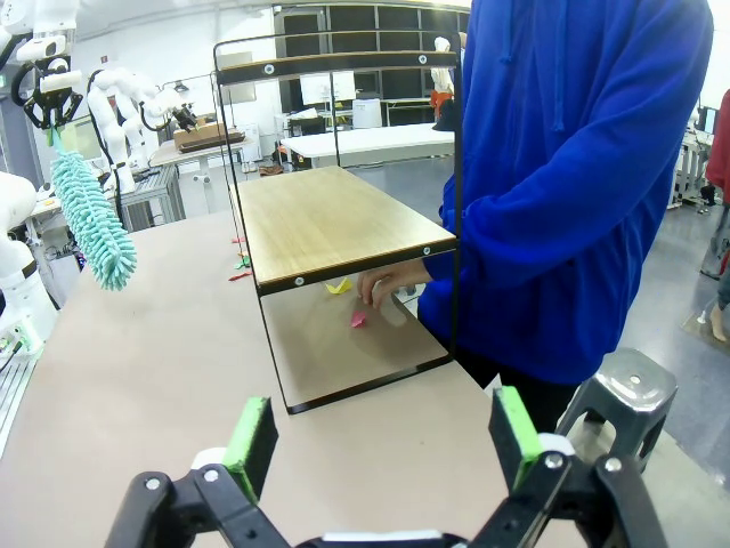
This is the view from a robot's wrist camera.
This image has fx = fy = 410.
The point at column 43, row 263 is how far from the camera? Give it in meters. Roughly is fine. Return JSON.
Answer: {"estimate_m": 1.96}
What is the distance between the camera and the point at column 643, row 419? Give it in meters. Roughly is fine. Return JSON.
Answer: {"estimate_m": 0.86}
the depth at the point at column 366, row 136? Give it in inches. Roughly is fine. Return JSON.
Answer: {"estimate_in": 87}
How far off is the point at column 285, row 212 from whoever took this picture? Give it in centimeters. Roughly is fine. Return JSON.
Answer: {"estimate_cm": 52}
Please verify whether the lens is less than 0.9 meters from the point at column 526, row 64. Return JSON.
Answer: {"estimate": true}
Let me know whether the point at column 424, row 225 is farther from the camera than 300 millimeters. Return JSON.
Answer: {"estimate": true}
